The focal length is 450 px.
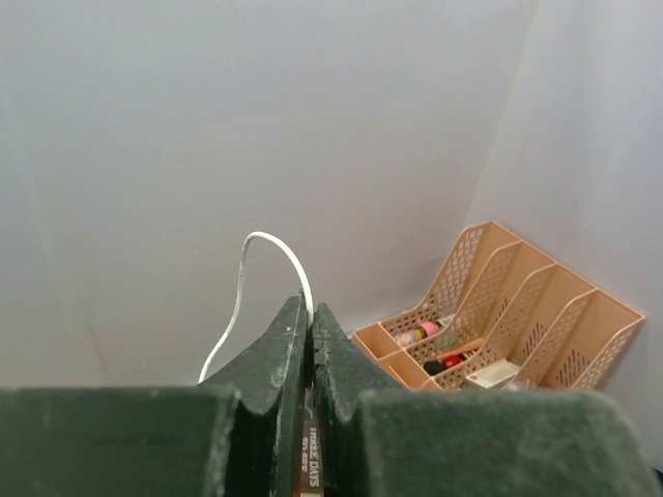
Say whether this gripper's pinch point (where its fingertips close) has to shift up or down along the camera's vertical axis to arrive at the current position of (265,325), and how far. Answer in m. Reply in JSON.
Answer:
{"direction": "down", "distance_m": 0.131}

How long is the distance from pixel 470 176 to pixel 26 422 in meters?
1.00

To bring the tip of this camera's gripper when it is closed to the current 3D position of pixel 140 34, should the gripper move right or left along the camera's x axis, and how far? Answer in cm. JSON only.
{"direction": "left", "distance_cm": 21.2}

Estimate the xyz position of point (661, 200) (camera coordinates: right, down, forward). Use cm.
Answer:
(49.4, -7.2, 68.3)

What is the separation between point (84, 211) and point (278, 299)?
381mm

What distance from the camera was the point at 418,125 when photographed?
2.648ft

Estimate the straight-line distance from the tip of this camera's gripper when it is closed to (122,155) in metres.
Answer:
0.51

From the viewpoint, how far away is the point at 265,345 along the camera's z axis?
0.326 ft

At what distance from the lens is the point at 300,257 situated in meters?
0.83

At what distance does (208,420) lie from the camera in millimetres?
32

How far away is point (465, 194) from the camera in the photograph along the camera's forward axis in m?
0.99

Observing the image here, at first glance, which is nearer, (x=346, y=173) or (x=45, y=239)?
(x=45, y=239)

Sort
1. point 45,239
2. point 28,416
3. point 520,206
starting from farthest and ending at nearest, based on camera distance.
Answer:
point 520,206 > point 45,239 > point 28,416

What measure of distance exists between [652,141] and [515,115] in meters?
0.24

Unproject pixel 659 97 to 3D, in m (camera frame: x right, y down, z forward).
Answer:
(0.471, -0.217, 0.657)

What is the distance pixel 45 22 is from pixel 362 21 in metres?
0.40

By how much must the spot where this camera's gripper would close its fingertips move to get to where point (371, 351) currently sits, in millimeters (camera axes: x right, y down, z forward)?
(86, 185, 741)

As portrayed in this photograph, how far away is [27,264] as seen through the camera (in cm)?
57.1

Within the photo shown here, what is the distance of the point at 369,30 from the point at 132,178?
0.40 metres

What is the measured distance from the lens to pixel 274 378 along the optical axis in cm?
8.1

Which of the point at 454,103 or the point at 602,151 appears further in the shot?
the point at 454,103

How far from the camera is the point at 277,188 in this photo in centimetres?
72.1

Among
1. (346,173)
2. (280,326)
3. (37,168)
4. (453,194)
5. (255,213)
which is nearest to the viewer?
(280,326)

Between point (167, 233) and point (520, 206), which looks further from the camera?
point (520, 206)

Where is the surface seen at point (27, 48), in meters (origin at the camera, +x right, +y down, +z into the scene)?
(-0.321, -0.212, 0.457)

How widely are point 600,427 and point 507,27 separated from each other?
89.8 cm

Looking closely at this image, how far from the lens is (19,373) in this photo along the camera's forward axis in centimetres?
64.1
